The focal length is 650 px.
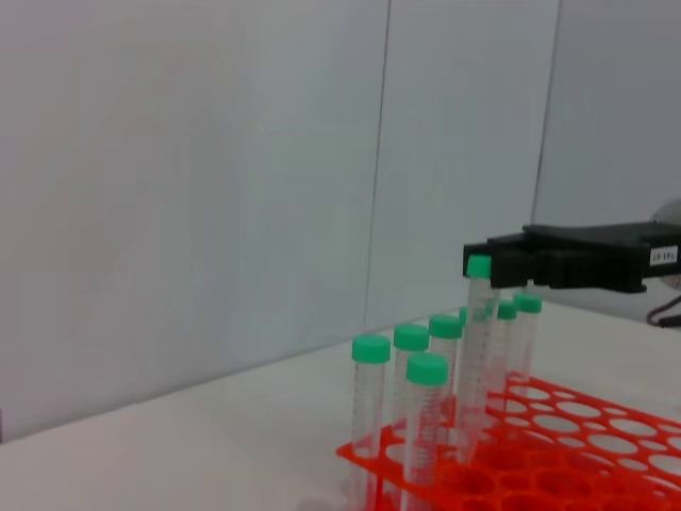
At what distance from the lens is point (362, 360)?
350 mm

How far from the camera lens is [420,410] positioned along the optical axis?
1.089 feet

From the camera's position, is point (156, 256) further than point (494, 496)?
Yes

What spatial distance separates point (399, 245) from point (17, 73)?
0.450 m

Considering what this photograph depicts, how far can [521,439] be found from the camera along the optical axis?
399mm

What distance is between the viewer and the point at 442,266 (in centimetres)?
83.2

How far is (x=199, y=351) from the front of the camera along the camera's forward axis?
1.901 feet

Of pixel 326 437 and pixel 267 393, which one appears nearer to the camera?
pixel 326 437

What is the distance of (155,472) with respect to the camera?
1.416ft

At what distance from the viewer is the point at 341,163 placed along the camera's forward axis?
66.2cm

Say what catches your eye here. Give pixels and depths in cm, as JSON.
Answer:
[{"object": "rack", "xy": [553, 463], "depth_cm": 36.8}]

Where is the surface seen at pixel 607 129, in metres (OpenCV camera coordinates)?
(0.375, -0.177, 0.897)

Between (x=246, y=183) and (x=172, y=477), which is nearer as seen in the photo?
(x=172, y=477)

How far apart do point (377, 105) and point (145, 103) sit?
270 millimetres

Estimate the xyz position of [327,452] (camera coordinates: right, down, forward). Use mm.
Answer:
(-5, 142, 474)

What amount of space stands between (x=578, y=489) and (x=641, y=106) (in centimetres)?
67.0

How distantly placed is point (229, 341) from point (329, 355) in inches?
4.66

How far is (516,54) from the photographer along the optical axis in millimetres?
860
